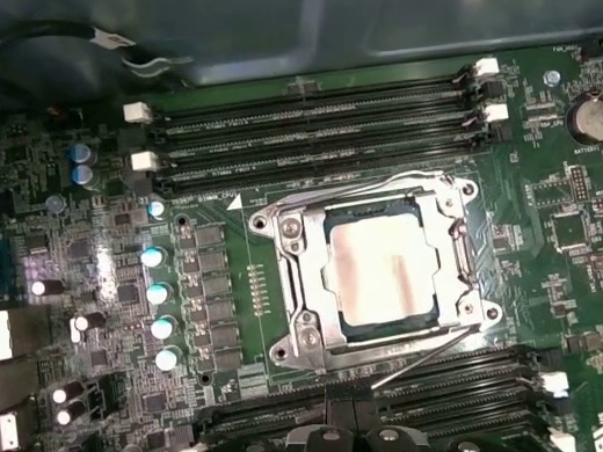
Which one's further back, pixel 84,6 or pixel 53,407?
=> Pixel 53,407
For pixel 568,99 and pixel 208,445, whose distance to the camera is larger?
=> Pixel 568,99
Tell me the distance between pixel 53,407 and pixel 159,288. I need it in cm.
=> 6.4 centimeters
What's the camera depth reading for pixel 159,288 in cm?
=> 18.5 centimeters
